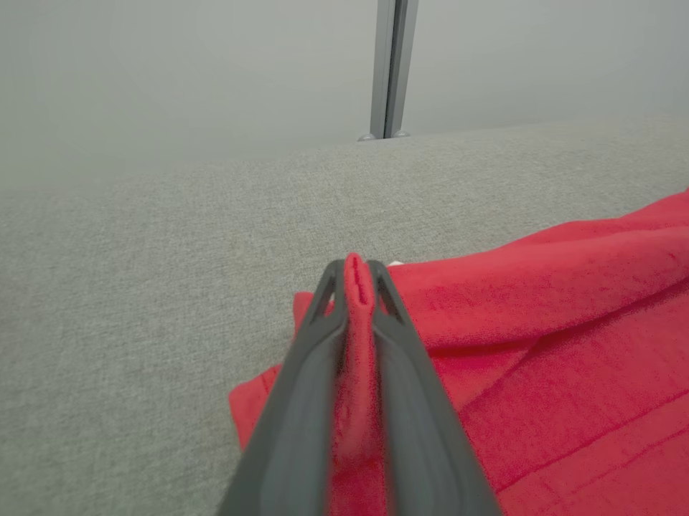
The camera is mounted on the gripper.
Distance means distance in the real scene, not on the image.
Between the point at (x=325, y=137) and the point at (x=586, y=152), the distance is 42 centimetres.
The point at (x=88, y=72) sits 47 centimetres from the camera.
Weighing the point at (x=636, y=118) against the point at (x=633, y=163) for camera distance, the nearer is the point at (x=633, y=163).
